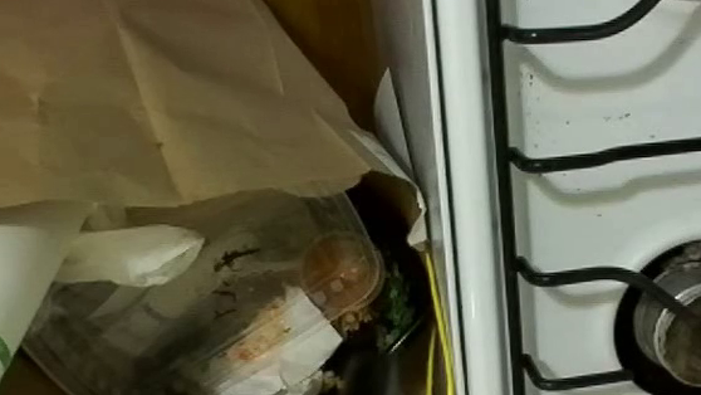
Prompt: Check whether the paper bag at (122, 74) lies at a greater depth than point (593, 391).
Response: yes

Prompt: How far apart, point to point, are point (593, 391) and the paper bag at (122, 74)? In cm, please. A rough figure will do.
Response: 35

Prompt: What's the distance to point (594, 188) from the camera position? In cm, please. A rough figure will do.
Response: 48

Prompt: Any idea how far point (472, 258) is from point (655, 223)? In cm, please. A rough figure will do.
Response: 10

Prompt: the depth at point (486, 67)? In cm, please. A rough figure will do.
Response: 46

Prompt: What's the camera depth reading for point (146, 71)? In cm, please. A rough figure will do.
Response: 60

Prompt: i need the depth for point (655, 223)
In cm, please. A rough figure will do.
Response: 48

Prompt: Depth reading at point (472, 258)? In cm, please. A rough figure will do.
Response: 48

